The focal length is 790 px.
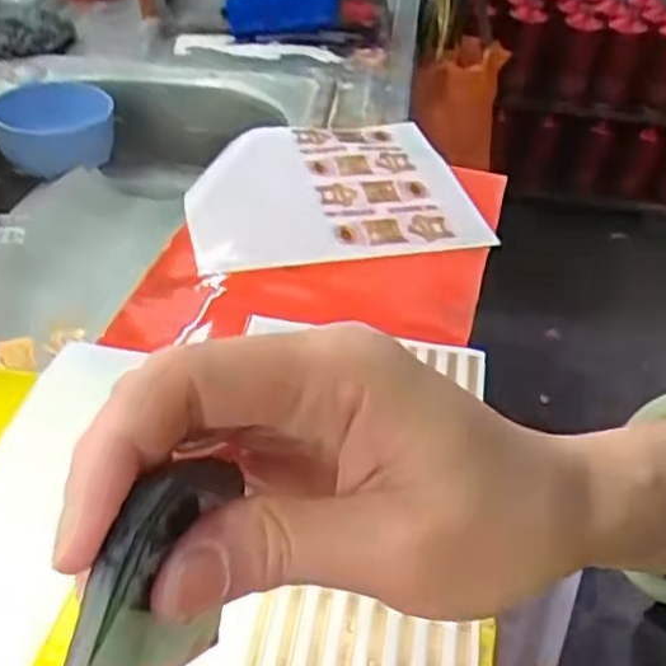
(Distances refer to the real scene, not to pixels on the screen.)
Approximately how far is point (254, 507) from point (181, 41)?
83.8 centimetres

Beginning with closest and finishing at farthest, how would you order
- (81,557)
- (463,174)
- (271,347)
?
(81,557)
(271,347)
(463,174)

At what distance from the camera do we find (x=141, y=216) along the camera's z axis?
0.773 m

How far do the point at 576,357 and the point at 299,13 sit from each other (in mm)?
1029

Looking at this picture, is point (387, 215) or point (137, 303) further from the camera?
point (387, 215)

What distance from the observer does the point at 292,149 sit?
66.6 centimetres

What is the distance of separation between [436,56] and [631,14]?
4.959ft

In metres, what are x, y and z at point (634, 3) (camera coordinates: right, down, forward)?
(0.849, -0.928, 2.247)

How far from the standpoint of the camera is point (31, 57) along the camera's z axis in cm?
81.8

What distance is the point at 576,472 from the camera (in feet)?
0.685

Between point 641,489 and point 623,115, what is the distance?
72.52 inches

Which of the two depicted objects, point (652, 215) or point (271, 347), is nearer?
point (271, 347)

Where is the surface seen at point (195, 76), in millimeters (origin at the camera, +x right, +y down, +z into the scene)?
(-142, -263, 815)

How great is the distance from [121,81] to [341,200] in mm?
344

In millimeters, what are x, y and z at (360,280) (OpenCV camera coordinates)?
(19, -36, 540)

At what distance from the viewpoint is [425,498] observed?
180 millimetres

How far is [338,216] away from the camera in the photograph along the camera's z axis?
0.599 metres

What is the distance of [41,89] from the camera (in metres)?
0.799

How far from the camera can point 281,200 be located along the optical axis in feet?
1.958

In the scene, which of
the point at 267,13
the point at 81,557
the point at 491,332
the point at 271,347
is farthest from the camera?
the point at 491,332

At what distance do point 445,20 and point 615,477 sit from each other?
2.809ft

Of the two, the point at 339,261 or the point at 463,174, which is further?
the point at 463,174

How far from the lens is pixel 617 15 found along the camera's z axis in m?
2.076
